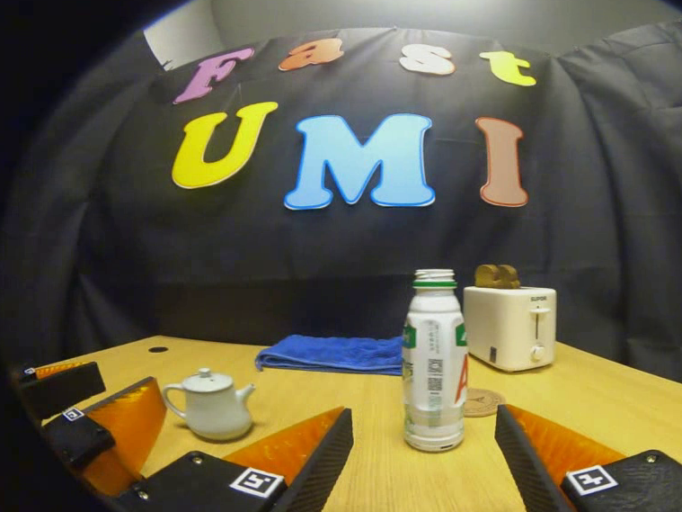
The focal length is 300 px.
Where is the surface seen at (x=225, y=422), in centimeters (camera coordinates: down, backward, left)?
(18.4, -23.7, 13.7)

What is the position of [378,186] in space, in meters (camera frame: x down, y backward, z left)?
(-0.196, -0.694, -0.086)

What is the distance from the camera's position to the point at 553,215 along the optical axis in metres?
0.645

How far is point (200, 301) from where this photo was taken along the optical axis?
2.566 feet

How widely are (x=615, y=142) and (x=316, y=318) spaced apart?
1117 mm

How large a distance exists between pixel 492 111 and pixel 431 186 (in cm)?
38.8

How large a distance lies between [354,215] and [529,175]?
20.48 inches

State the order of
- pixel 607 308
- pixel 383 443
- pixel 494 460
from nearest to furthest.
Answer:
pixel 494 460 < pixel 383 443 < pixel 607 308

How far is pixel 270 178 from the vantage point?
2.405ft

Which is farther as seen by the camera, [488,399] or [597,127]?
[597,127]

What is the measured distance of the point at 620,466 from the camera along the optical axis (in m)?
0.031

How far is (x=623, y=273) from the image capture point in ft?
1.732

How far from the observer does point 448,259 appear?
26.33 inches

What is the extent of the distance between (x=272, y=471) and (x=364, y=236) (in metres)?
0.640

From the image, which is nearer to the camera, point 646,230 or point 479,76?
point 646,230

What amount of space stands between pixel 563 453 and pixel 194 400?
296mm

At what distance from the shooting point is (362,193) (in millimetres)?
704

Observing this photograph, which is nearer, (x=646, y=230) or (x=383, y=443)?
(x=383, y=443)

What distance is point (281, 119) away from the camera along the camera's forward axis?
2.463 ft

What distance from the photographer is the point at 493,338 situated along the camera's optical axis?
45.0 centimetres

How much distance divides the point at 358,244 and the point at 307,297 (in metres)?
0.197

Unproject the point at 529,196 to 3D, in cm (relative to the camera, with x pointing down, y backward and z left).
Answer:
(-20.9, -66.3, -51.1)

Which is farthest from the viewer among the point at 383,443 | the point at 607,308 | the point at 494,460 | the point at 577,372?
the point at 607,308
